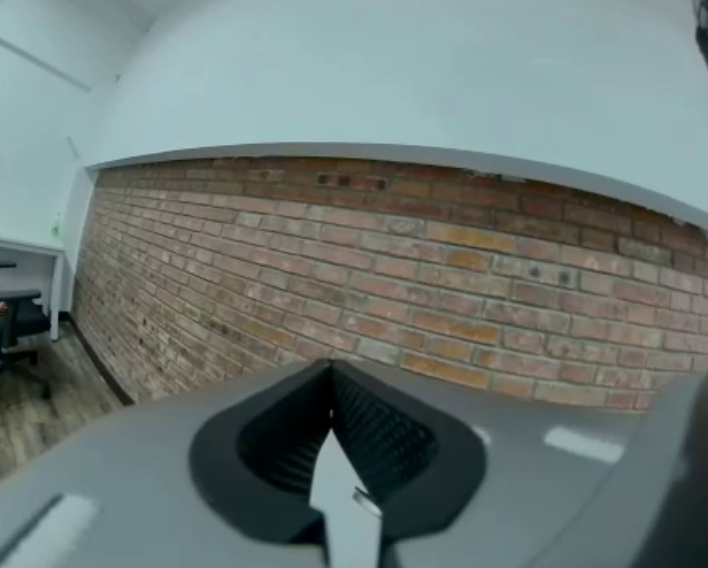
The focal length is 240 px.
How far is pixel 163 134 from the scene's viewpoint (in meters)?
0.793

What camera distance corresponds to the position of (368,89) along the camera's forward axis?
20.78 inches

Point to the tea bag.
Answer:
[347, 531]

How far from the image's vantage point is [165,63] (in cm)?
87.7

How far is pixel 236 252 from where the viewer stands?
2.643 ft

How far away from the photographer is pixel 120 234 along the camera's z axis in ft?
3.579

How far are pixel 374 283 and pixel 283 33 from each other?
1003mm

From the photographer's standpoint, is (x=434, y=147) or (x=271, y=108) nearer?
(x=434, y=147)

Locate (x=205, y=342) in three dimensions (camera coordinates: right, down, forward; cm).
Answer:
(-55.8, 24.1, 83.8)

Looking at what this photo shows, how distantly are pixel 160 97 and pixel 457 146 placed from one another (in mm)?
1500

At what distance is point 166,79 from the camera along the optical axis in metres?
0.841

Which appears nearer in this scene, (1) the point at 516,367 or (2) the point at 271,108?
(1) the point at 516,367

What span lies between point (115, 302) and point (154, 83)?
1391 mm

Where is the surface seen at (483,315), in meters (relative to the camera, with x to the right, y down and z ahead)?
(0.325, 0.085, 0.591)

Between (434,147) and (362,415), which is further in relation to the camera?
(434,147)

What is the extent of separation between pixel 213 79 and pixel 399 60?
0.797m

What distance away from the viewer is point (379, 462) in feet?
0.276

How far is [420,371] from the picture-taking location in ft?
2.073
